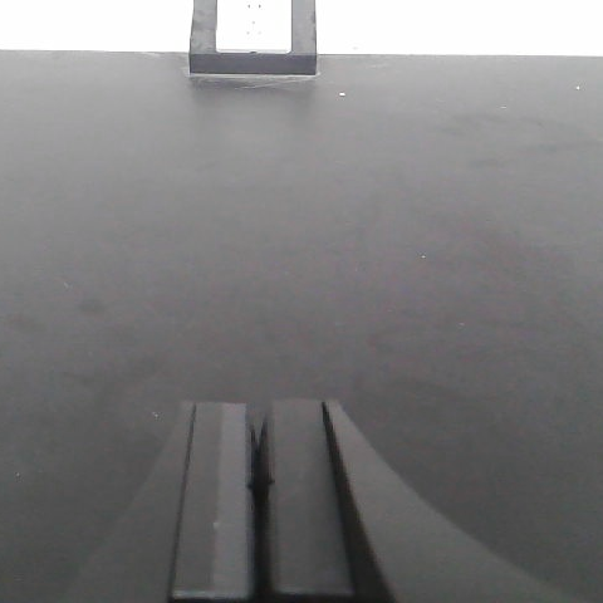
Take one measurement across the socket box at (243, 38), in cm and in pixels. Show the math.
Actual span ≈ 14.4 cm
Edges: (191, 38), (315, 38)
Span in pixels = 315 - 191 = 124 px
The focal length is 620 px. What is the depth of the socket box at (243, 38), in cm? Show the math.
Distance from the camera = focal length · actual span / span in pixels = 620 · 14.4 / 124 = 72.0 cm
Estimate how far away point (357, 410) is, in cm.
30.0
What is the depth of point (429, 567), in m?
0.07
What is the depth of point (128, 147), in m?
0.55
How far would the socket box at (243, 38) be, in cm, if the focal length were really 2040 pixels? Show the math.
Distance from the camera = focal length · actual span / span in pixels = 2040 · 14.4 / 124 = 236.9 cm
